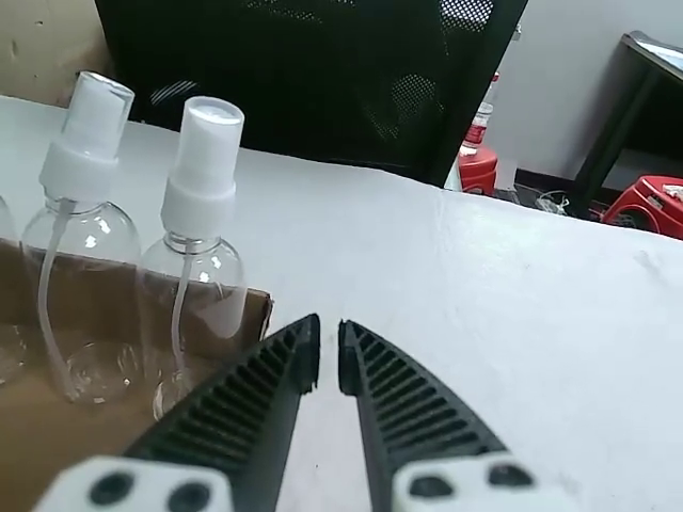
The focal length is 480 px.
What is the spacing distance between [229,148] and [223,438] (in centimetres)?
9.8

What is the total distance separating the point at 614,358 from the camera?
35.8 centimetres

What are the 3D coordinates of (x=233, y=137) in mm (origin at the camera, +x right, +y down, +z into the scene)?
(-38, -39, 156)

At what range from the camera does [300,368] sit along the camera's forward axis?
4.95 inches

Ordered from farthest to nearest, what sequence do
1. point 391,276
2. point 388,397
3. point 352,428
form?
point 391,276
point 352,428
point 388,397

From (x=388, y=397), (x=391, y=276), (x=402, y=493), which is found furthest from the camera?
(x=391, y=276)

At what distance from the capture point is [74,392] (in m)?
0.24

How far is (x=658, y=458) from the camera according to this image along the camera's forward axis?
29.5cm

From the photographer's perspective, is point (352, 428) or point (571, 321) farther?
point (571, 321)

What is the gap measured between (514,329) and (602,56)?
1.84m

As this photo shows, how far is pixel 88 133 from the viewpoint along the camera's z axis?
17.0 cm

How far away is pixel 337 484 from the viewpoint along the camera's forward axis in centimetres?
24.0

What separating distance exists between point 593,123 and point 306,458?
2.08 m

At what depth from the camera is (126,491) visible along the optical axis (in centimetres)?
7.1

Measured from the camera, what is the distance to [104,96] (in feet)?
0.54

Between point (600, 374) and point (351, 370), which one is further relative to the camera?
point (600, 374)

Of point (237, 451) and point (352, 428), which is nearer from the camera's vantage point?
point (237, 451)

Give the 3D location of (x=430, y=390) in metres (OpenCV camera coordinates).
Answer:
(0.017, 0.029, 0.105)

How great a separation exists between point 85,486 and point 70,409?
208 millimetres

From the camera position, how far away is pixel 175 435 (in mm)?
90

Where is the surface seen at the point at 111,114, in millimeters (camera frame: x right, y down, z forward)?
(-84, -50, 170)

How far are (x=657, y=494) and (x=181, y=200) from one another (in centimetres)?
29.9

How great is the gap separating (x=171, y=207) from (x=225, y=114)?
0.125 feet
